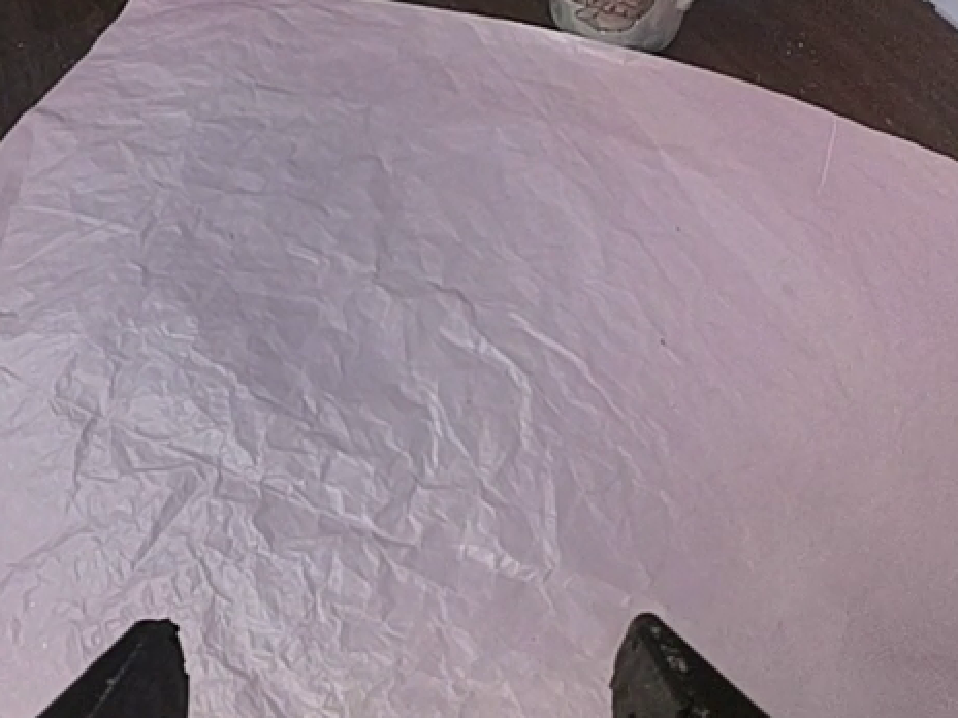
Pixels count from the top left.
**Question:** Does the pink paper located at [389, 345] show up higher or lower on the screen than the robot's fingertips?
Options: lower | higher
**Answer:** higher

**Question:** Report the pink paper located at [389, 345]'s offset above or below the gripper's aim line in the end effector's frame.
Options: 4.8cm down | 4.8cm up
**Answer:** 4.8cm down

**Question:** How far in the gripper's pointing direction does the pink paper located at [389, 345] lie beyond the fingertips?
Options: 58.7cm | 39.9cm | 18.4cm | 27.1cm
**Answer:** 18.4cm

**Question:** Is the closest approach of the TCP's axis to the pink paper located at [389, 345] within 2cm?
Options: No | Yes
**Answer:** No

